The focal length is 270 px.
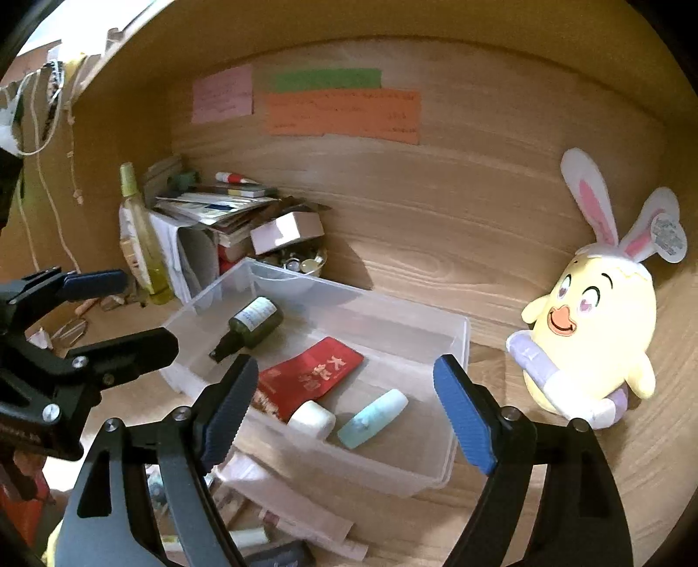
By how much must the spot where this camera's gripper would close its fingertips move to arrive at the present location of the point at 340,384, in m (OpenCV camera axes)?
(-0.004, 0.060, 0.133)

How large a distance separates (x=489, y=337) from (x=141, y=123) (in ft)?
2.229

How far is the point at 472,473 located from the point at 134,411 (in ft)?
1.126

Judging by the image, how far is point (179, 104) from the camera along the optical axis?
1.139 ft

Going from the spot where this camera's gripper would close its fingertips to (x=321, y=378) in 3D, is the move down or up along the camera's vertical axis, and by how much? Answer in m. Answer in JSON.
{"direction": "down", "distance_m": 0.052}

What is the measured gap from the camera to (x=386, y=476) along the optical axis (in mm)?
134

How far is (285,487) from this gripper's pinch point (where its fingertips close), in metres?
0.136

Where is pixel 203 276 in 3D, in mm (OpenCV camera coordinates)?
(-188, -17, 328)

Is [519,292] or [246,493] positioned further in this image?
[519,292]

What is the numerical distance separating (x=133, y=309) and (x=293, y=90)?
16.04 inches

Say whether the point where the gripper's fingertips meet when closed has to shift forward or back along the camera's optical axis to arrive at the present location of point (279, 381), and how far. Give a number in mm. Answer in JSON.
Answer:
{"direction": "forward", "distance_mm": 107}

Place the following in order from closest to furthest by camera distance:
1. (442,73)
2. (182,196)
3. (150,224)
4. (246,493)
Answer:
1. (246,493)
2. (442,73)
3. (150,224)
4. (182,196)

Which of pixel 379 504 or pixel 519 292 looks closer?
pixel 379 504

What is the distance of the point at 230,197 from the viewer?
315mm

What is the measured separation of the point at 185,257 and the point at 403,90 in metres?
0.324

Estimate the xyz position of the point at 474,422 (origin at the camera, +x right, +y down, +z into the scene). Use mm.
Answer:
(42, 43, 71)

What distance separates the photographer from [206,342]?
26.3cm

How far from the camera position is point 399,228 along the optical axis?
0.333 m

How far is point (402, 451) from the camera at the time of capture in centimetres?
20.2

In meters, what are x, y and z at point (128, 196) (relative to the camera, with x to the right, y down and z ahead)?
(-0.285, -0.123, 0.257)

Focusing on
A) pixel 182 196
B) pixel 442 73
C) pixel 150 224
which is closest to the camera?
pixel 442 73

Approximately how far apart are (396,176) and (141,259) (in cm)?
36.4

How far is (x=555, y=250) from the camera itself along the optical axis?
0.827 ft

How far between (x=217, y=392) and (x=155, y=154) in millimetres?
530

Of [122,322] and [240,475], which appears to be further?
[122,322]

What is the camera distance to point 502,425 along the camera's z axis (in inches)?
2.53

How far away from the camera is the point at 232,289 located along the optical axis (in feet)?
0.963
